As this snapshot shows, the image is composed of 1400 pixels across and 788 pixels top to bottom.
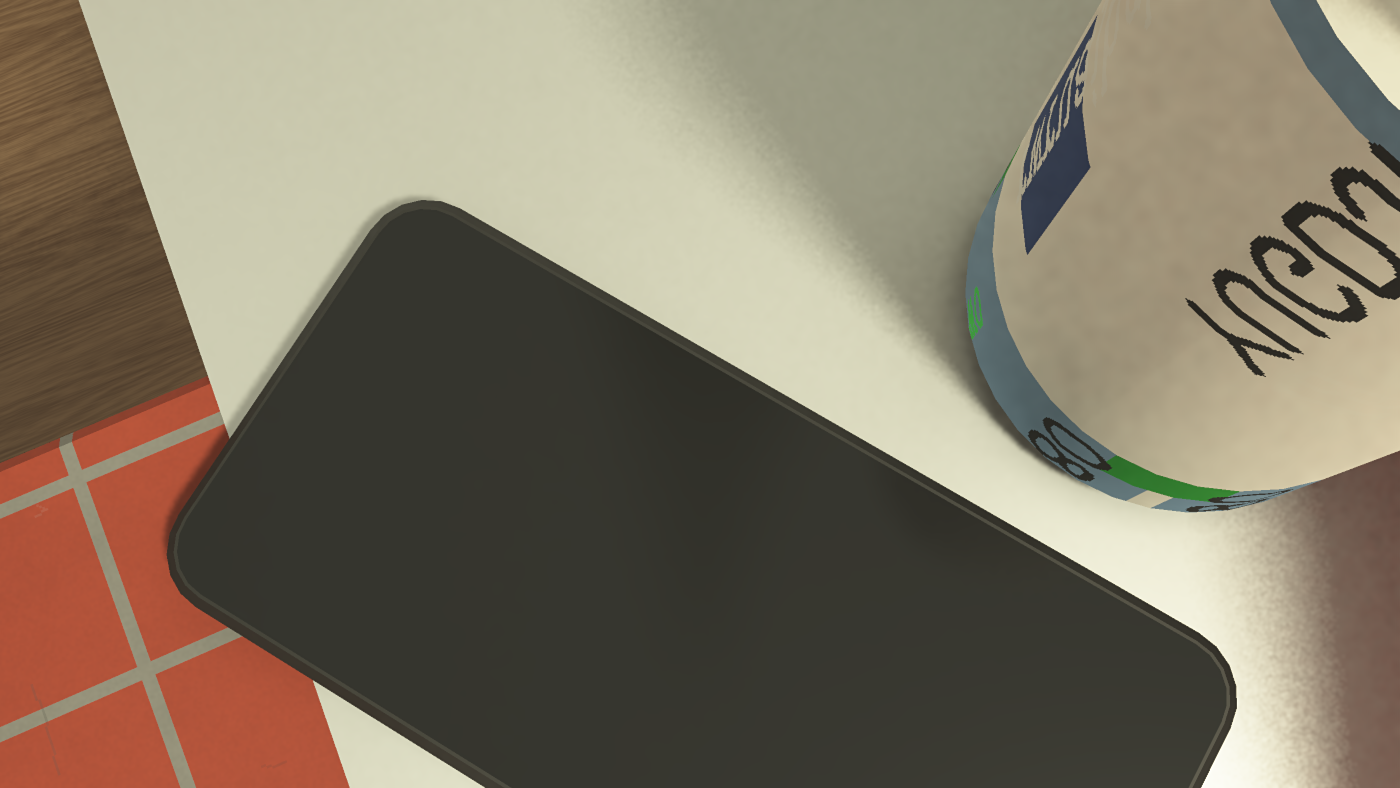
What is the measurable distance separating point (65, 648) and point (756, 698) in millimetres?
100

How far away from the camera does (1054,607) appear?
201 millimetres

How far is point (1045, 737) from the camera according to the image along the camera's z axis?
0.648 feet

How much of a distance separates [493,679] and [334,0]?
0.110 metres

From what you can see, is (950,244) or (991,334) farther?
(950,244)

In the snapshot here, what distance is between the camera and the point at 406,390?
208 millimetres

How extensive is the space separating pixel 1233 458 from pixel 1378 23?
8.2cm

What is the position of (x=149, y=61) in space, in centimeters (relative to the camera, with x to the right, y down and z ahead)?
(-8.6, -5.2, 22.8)

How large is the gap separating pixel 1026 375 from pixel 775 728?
2.31 inches

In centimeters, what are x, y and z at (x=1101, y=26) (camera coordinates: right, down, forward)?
(4.0, -3.7, 14.6)

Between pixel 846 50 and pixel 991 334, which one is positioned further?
pixel 846 50

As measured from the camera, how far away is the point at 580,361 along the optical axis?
8.22 inches

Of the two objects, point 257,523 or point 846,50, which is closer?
point 257,523

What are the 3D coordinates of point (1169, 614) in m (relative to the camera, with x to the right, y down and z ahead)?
(0.068, 0.032, 0.209)

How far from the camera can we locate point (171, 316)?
86.7 centimetres

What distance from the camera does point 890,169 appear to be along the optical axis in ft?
0.735

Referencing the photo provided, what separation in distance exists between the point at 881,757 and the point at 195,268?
125mm

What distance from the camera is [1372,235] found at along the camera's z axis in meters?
0.110

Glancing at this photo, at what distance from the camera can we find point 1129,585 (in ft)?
0.690

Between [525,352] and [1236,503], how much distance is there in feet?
0.333

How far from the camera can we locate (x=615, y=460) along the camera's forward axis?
0.675 feet
